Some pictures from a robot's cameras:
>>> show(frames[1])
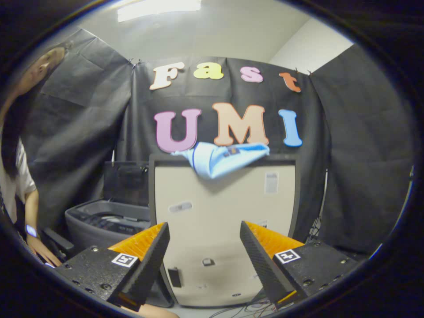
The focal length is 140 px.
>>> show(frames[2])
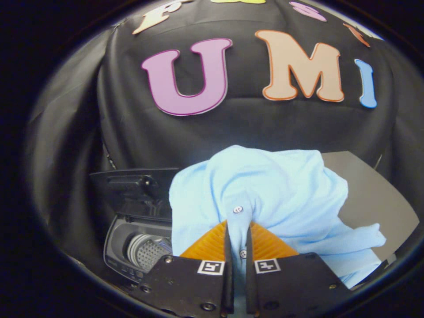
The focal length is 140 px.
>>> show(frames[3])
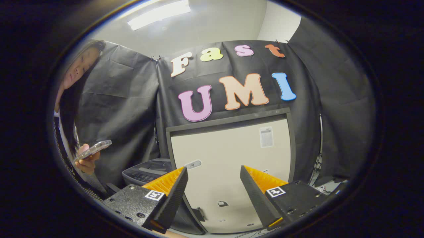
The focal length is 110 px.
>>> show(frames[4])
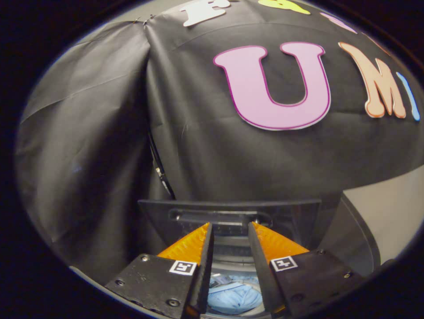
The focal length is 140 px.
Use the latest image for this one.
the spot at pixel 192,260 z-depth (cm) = 7
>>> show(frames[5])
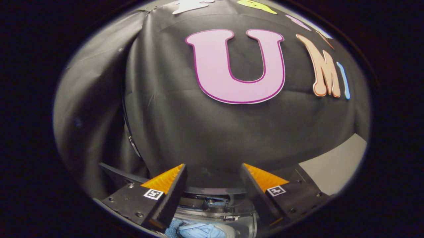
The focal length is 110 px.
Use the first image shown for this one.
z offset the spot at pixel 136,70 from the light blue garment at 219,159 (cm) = 59
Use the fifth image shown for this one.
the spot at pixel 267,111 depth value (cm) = 29
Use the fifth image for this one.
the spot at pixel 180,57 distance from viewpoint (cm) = 26
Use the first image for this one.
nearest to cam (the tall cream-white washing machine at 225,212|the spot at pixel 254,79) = tall cream-white washing machine at 225,212
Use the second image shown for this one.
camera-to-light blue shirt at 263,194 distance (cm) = 14
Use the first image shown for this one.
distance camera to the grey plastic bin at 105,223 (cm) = 32
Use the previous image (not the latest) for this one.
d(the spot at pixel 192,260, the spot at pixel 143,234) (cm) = 42
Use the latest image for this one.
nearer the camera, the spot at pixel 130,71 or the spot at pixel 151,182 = spot at pixel 151,182
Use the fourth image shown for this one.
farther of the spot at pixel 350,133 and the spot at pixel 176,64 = spot at pixel 176,64
